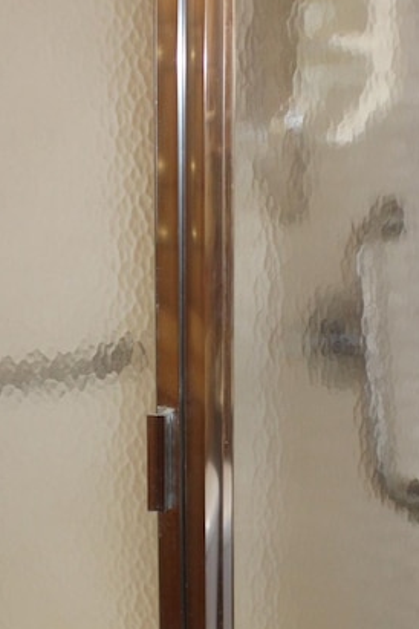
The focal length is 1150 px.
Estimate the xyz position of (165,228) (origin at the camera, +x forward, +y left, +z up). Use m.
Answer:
(1.35, 0.05, 0.10)

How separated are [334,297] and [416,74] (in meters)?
0.30

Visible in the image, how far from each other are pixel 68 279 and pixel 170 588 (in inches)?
16.0

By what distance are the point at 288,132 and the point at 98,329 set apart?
337 mm

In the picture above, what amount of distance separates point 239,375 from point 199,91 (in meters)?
0.34

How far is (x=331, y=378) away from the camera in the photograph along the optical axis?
58.2 inches

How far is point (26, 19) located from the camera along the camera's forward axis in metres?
1.41

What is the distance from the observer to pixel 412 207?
1.48m

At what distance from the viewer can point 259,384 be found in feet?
4.65

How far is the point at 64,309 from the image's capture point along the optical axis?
1.46 metres

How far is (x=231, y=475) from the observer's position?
4.62 feet

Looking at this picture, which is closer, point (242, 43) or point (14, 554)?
point (242, 43)

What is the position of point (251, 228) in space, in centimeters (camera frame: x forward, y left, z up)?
(137, -5, 10)

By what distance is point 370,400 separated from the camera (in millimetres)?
1516

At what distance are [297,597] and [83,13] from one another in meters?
0.79

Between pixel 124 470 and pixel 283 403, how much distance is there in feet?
0.73

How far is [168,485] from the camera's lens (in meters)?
1.41

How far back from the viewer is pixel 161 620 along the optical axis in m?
1.46

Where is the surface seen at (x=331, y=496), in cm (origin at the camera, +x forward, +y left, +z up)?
(151, -16, -24)
